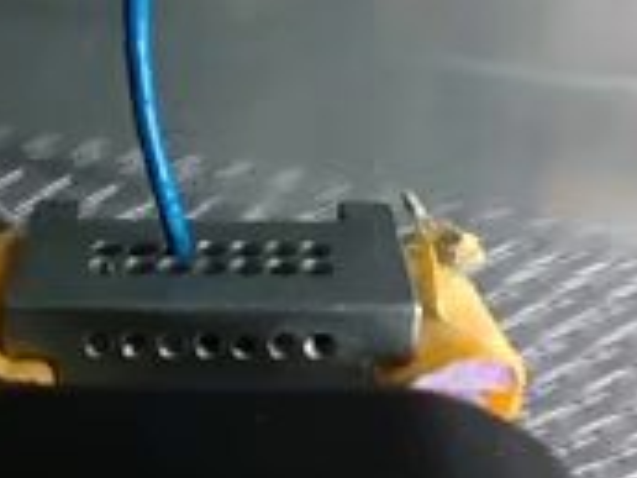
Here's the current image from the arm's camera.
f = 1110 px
> Let me know the depth of the grey rectangular connector at pixel (201, 279). [inches] Just the number.
4.6
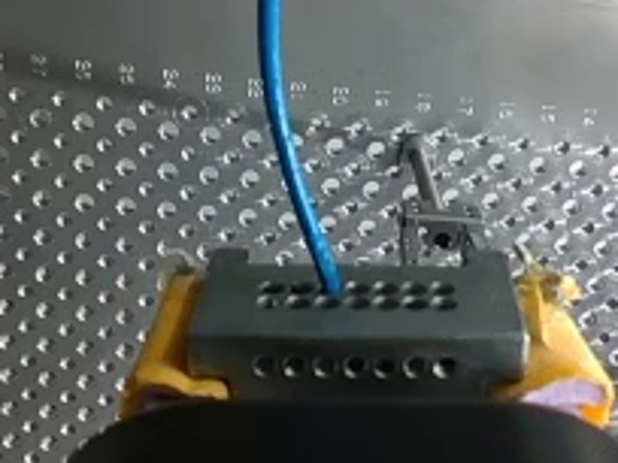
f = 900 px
> Let me know the depth of the spot at (537, 131). [inches] Just the number.
17.1
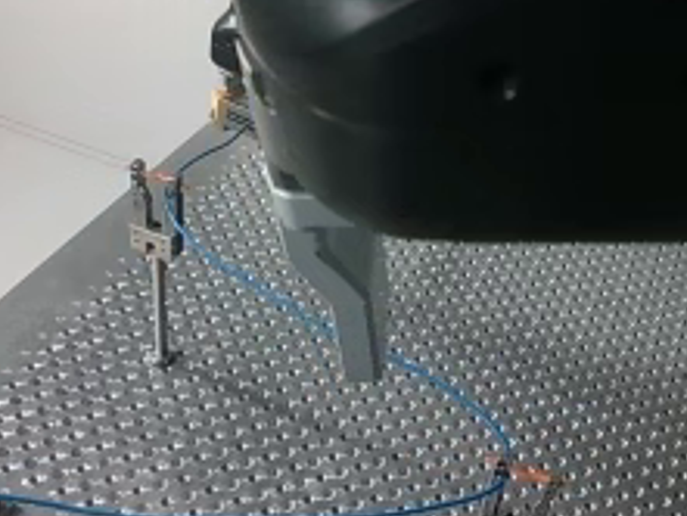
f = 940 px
> Let me know the depth of the spot at (374, 486). [inches] Just the number.
25.5
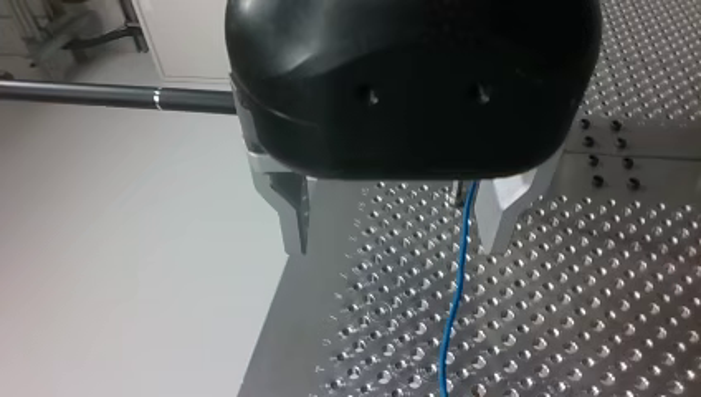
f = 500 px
> Let me know the depth of the spot at (184, 318). [inches] Just the number.
49.9
